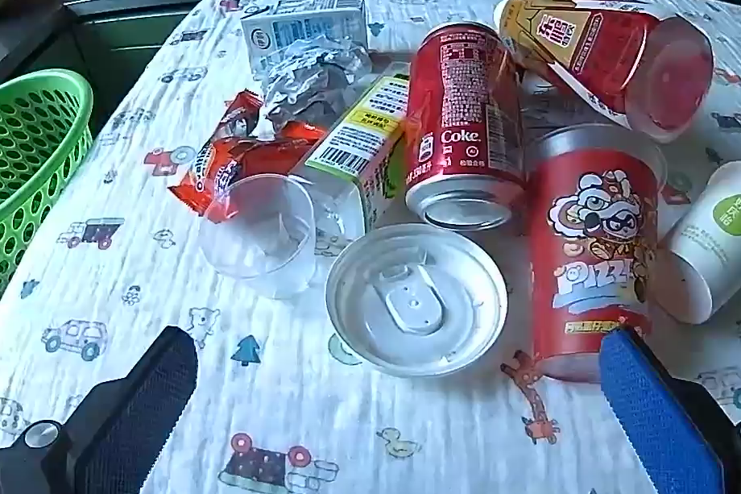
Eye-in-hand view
Input: If a sheet slid horizontally across the camera's lens and covered the paper cup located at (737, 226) before the white lid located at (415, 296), which side did it come in from, left or right?
1) left
2) right
Output: 2) right
Input: To centre the paper cup in a zoomed-in view, which direction should the view window pan, left or right?
1) left
2) right
Output: 2) right
